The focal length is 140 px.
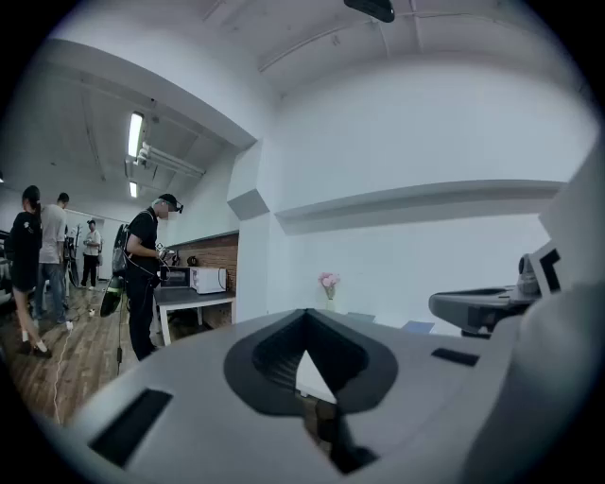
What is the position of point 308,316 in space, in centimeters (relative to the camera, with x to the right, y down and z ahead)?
(0.4, 5.4, 9.8)

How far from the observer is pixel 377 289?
2.390 ft

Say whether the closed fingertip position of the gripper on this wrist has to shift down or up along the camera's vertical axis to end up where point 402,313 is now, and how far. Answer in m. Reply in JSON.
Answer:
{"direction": "down", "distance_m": 0.327}

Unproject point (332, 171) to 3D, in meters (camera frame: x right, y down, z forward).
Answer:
(0.178, -0.433, 0.799)

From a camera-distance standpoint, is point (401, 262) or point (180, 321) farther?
point (180, 321)

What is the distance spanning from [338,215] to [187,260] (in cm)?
280.2

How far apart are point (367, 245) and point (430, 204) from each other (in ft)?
1.420

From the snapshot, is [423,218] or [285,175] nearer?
[423,218]

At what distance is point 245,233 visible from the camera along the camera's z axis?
114.7 centimetres

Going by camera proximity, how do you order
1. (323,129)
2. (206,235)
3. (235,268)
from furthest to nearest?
(206,235) → (235,268) → (323,129)

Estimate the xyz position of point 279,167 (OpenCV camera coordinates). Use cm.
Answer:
(-18.7, -60.2, 105.1)

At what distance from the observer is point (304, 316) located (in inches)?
3.94

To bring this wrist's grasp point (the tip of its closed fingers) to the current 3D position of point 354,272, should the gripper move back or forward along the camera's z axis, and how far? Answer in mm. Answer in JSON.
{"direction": "forward", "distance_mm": 704}

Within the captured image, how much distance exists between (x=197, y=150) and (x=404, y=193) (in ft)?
10.317

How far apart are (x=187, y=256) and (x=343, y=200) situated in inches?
126.79

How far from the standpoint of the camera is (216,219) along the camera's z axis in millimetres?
1628

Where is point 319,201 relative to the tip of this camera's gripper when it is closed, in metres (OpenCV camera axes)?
(0.088, -0.299, 0.714)

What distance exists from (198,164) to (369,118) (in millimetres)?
3168

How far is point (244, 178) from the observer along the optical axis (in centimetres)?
100.2

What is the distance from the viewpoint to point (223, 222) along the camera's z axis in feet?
4.964

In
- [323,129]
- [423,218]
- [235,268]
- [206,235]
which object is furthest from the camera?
[206,235]

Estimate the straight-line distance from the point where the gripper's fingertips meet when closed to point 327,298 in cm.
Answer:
84.8

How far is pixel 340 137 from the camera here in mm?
793

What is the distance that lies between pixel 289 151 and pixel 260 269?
94.5 centimetres

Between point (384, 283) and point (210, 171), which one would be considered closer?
point (384, 283)

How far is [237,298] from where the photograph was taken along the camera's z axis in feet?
3.664

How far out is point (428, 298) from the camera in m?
0.568
